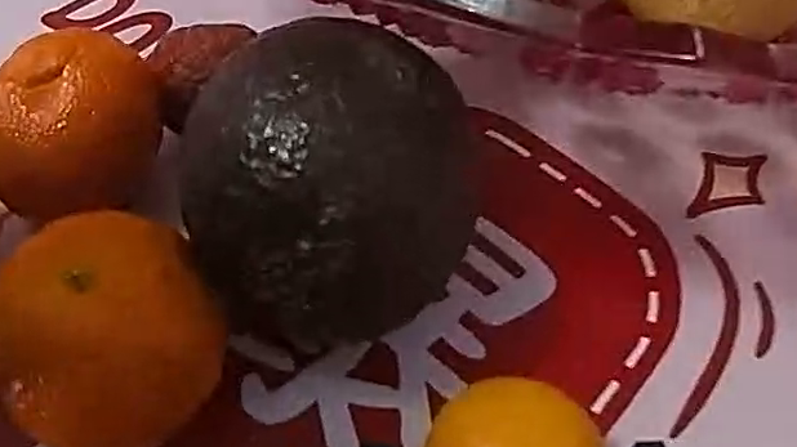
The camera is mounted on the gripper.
In a frame centered on the small orange fruit near 105,334 with image x pointing right, is the x coordinate of the dark avocado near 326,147 positive or negative? positive
Claim one: the small orange fruit near 105,334 sits left of the dark avocado. Claim two: the small orange fruit near 105,334 sits right of the dark avocado. Which claim is true, the second claim or the first claim? the first claim
Sweeping a ruler's edge bottom-to-top across the picture, which object does it meet first, the dark avocado or the small orange fruit near 105,334? the small orange fruit
